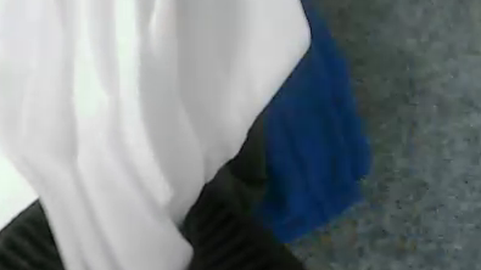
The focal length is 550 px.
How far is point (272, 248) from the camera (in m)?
0.102
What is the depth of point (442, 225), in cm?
23.4
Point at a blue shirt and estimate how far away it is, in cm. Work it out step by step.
Pixel: (317, 142)
Edge pixels: (313, 229), (322, 20)
Apparent span = sqrt((322 - 313)^2 + (229 - 20)^2) = 209 px
Real span: about 7.9 cm
Distance from the camera = focal length * real span / apparent span = 550 * 7.9 / 209 = 20.8 cm
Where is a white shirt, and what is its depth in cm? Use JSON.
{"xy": [90, 67], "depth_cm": 10.8}
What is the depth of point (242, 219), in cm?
11.1
